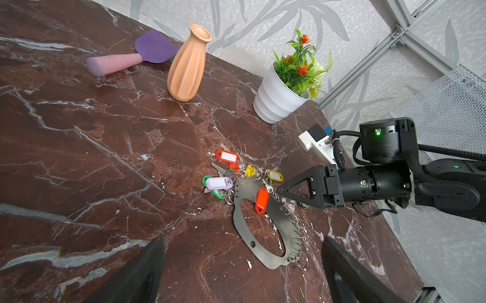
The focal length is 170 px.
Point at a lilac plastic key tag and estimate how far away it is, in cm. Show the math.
Position in the image: (220, 182)
Opposite edges: (205, 183), (232, 183)
Size in pixels = 232 - 205 = 27 px
True size: about 5.0 cm
Distance = focal length * true size / size in pixels = 170 * 5.0 / 27 = 31.5 cm
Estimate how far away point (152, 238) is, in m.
0.210
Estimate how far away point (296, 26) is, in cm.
55.4
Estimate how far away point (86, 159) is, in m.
0.216
